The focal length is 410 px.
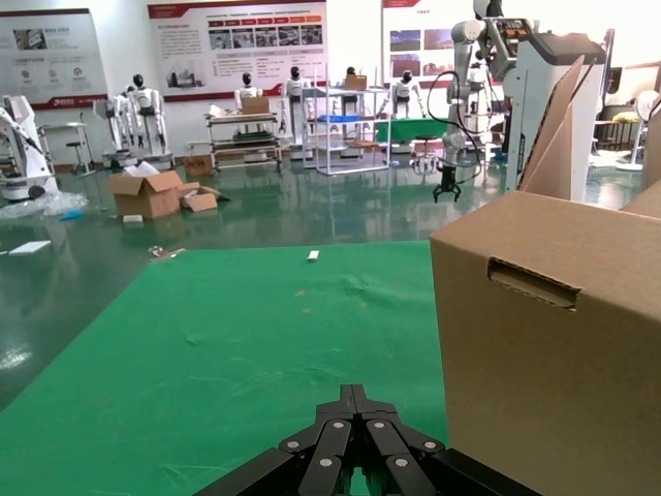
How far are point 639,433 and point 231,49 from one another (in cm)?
634.3

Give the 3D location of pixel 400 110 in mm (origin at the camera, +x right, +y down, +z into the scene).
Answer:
(980, -1836, 5467)

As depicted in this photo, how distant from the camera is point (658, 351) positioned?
0.166 meters

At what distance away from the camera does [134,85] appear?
5553 millimetres

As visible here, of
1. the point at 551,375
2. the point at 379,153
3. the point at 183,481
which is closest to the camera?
the point at 551,375

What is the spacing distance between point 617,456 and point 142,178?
382.4cm

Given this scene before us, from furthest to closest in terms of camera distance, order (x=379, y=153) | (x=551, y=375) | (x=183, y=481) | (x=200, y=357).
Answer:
(x=379, y=153) → (x=200, y=357) → (x=183, y=481) → (x=551, y=375)

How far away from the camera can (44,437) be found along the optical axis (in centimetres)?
44.2

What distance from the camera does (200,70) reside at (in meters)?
5.709

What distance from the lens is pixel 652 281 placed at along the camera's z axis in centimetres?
17.6

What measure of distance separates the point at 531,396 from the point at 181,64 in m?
6.419

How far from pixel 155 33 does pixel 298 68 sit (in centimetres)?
201.2

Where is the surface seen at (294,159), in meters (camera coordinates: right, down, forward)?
(-0.459, -1.206, 5.674)

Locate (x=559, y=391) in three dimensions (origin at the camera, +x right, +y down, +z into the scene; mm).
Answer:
(125, 78, 216)

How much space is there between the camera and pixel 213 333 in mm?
620

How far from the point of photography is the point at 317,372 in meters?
0.522

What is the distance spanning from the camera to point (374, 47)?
5.653 metres

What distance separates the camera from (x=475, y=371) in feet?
0.872

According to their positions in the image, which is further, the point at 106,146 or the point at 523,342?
the point at 106,146

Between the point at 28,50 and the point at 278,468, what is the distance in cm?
701.9

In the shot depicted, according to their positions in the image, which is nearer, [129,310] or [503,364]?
[503,364]

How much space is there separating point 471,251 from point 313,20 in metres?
6.219

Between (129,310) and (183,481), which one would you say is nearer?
(183,481)
